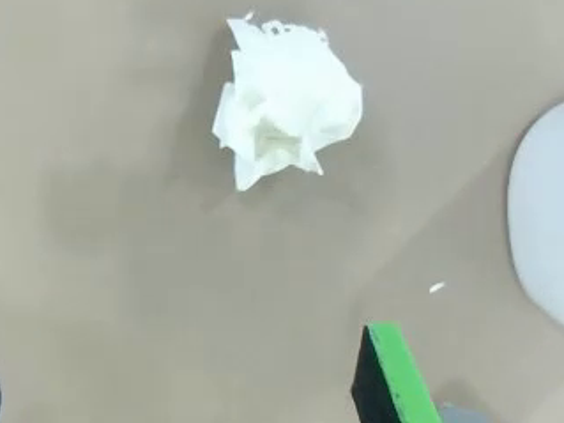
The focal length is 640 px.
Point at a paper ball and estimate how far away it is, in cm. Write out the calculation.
Pixel: (287, 98)
Edges: (280, 171), (300, 25)
Span in pixels = sqrt((300 - 280)^2 + (171 - 25)^2) = 147 px
Physical span ≈ 7.3 cm
Depth = focal length * physical span / span in pixels = 640 * 7.3 / 147 = 31.8 cm
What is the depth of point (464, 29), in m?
0.319
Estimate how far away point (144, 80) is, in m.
0.319
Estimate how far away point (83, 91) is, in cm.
31.9
